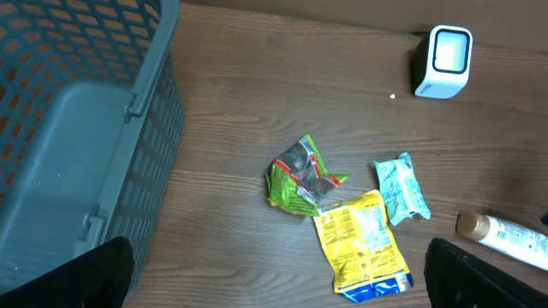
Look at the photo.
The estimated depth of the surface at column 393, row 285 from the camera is 47 centimetres.
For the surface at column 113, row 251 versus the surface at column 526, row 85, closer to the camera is the surface at column 113, row 251.
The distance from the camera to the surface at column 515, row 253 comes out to 48 centimetres.
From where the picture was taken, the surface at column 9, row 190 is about 43 centimetres away.
